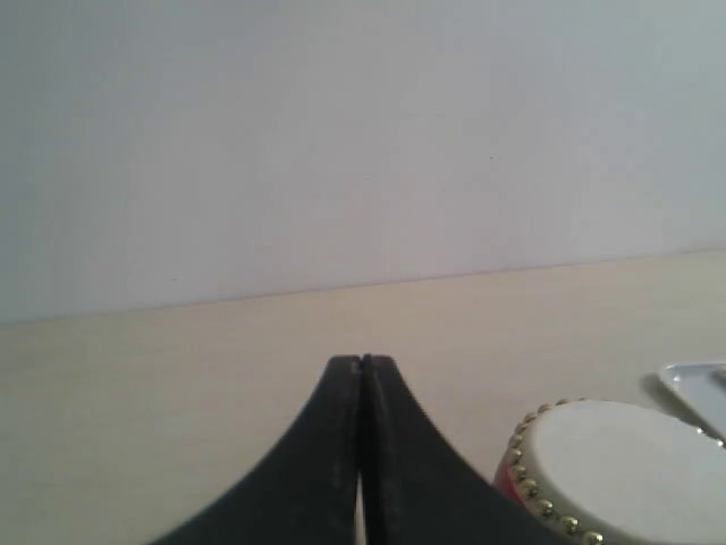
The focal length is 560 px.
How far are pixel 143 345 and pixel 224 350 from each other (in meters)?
0.09

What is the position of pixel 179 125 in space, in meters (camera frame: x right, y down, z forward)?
(-0.191, -0.128, 0.591)

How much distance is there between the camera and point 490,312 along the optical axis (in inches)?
26.13

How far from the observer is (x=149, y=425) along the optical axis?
46.9cm

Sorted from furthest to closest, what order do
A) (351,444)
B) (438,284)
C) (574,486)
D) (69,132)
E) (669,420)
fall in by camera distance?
(438,284), (69,132), (669,420), (574,486), (351,444)

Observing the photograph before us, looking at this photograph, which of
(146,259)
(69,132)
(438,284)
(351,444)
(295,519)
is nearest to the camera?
(295,519)

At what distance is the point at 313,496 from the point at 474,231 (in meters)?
0.70

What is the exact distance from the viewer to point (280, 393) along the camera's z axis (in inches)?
19.99

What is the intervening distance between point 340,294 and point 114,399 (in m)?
0.29

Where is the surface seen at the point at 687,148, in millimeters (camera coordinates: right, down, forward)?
(460, -140, 794)

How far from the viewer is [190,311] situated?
0.67m

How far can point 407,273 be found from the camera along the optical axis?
745 mm

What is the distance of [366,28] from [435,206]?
231mm

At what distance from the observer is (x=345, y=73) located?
2.027 ft

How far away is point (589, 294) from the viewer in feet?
2.34

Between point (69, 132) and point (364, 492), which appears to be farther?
point (69, 132)

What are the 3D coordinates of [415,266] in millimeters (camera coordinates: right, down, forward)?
(73, 25, 744)

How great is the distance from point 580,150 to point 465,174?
165 millimetres

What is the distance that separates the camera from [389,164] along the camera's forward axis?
2.218 feet

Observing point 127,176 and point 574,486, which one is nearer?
point 574,486

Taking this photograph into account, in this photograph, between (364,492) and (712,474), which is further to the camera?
(712,474)

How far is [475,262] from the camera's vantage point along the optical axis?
2.524 feet

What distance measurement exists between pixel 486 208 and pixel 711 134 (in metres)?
0.35
